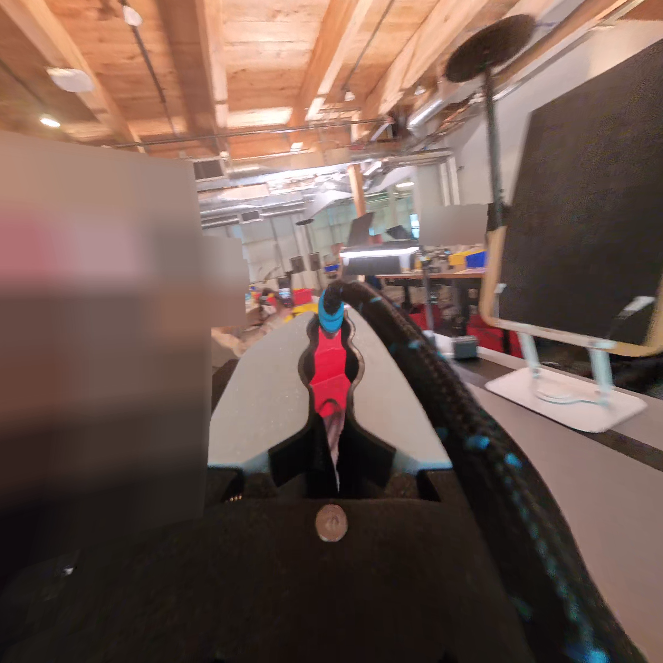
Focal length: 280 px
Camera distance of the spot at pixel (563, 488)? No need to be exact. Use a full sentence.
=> The spot at pixel (563, 488) appears at a camera distance of 41 cm.
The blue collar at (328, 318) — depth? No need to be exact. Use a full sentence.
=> The blue collar at (328, 318) has a depth from the camera of 12 cm.
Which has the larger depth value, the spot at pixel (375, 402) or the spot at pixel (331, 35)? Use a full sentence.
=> For the spot at pixel (375, 402) versus the spot at pixel (331, 35), the deeper object is the spot at pixel (331, 35).
